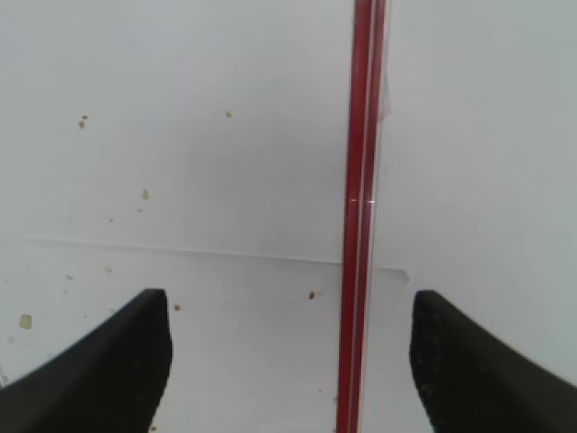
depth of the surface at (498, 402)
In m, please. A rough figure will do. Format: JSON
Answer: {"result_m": 0.07}
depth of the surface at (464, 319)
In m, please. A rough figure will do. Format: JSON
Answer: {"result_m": 0.10}
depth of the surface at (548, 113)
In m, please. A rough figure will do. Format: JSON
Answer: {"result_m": 0.17}
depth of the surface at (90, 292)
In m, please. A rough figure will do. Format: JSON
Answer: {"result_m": 0.19}
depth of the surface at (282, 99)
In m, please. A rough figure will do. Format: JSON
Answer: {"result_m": 0.16}
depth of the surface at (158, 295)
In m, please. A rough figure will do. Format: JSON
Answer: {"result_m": 0.11}
